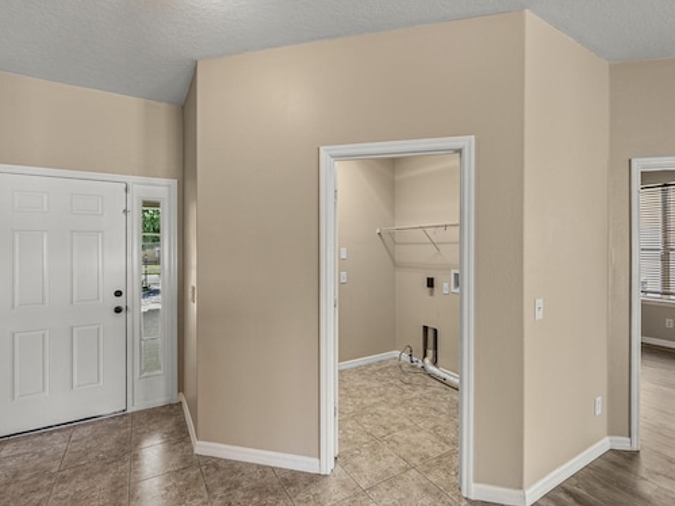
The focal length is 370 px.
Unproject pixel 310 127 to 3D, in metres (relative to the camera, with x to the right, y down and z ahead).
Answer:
(-0.17, -0.78, 2.33)

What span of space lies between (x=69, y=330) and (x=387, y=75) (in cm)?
308

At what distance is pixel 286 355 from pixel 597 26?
271 centimetres

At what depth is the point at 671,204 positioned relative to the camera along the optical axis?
17.0ft

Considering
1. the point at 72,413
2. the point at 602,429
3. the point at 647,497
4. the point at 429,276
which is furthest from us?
the point at 429,276

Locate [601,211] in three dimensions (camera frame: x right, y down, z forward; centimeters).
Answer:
(179, -28, 247)

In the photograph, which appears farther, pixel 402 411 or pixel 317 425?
pixel 402 411

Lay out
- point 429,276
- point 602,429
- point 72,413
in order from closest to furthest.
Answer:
point 602,429, point 72,413, point 429,276

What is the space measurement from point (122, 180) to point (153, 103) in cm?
73

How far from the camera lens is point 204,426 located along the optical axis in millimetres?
2529

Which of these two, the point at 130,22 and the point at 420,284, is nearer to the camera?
the point at 130,22

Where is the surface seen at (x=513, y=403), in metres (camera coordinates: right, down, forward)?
(0.97, 0.84, 1.99)

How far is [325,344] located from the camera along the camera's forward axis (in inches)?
90.3

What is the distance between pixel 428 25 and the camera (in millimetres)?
2147

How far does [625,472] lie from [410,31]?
3027mm

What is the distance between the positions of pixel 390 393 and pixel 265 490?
1711 mm

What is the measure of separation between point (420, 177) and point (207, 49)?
2655mm

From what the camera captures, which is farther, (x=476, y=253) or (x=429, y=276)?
(x=429, y=276)

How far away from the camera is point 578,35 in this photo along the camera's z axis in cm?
224

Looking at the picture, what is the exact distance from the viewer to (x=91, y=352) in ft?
10.0

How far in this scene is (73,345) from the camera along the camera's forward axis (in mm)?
2999

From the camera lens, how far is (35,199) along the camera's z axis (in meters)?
2.89

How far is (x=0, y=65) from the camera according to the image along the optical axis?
2.68 metres
